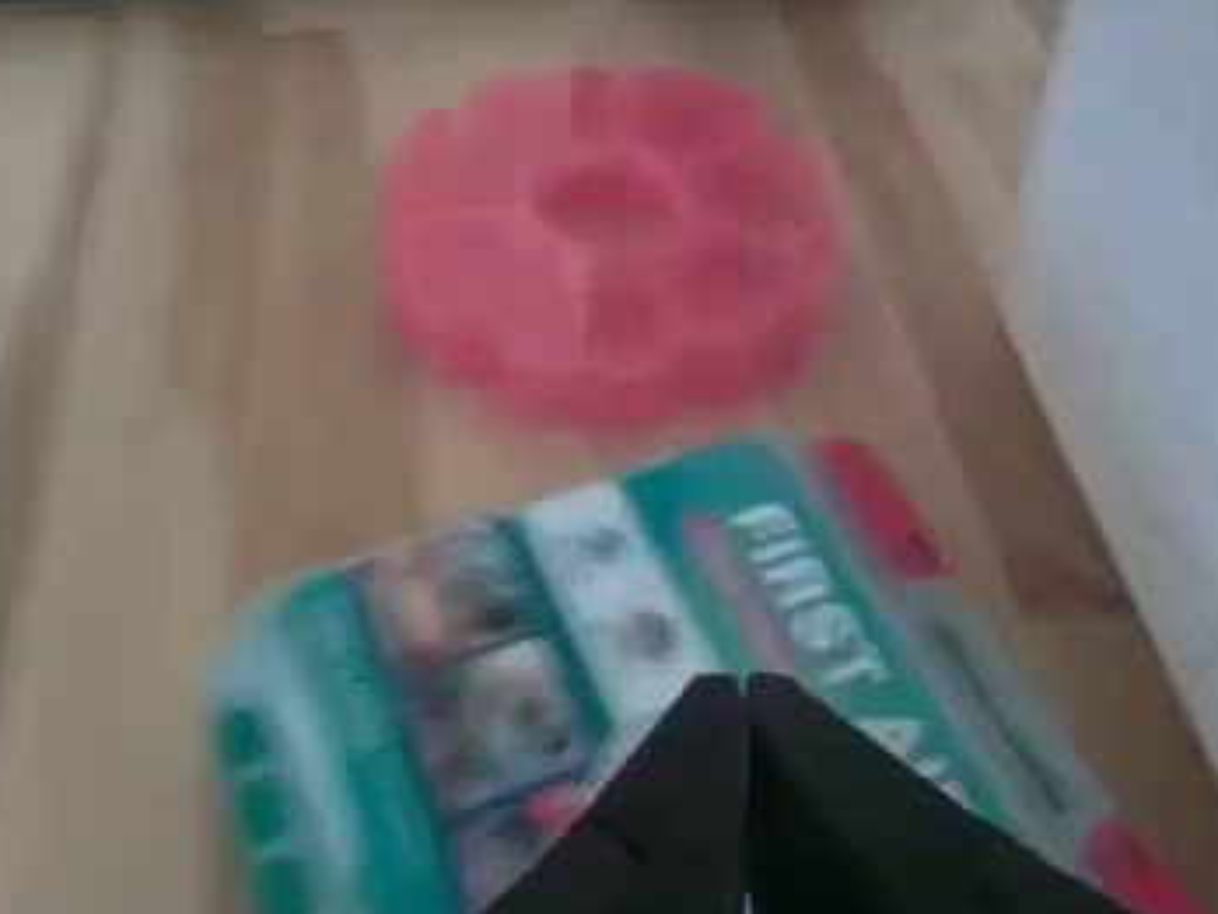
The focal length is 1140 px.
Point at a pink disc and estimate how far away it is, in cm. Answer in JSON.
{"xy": [607, 201], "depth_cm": 34.5}
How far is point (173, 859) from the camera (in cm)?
22.5
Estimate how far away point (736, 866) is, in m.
0.07
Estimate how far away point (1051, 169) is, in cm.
28.1
